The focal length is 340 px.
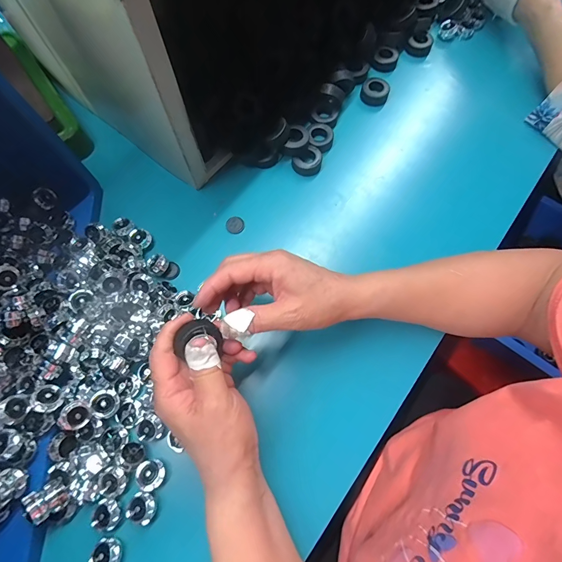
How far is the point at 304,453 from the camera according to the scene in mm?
354

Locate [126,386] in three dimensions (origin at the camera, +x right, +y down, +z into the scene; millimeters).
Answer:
(-151, 103, 333)

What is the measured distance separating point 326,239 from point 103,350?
26.3 cm

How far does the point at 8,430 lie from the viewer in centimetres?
29.7

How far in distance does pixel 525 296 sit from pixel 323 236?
0.205 metres

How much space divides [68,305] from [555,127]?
2.020ft

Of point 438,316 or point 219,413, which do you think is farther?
point 438,316

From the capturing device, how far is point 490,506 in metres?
0.216

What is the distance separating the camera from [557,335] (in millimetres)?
274

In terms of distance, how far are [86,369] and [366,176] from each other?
381mm

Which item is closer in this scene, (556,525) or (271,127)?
(556,525)

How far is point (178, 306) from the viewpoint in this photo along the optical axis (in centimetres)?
35.6

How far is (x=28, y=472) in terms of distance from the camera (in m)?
0.298

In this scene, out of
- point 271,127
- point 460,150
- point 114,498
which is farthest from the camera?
point 460,150

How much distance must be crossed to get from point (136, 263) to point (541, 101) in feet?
1.801

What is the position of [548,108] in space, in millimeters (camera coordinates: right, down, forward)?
(341, -219, 435)

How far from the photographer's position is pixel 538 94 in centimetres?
46.5

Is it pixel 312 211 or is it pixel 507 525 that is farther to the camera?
pixel 312 211

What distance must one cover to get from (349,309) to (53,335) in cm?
28.2

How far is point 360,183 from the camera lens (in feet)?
1.401

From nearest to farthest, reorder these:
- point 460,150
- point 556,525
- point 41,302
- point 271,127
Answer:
point 556,525
point 41,302
point 271,127
point 460,150

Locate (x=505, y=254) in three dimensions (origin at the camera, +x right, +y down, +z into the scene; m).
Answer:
(0.215, -0.026, 0.329)

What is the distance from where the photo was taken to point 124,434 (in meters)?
0.323
